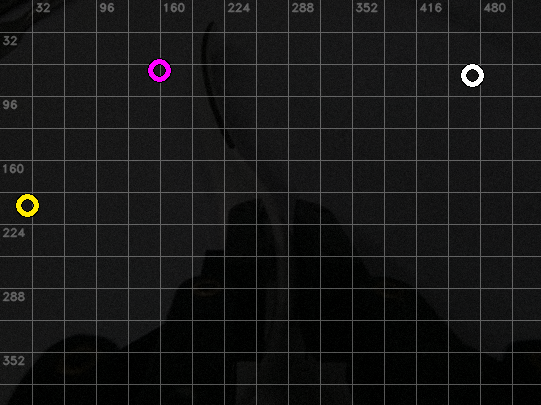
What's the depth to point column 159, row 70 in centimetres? About 15.3 cm
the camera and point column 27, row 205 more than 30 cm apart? No
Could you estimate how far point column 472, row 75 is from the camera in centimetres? About 13.3 cm
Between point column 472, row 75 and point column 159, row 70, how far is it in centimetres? About 11.9 cm
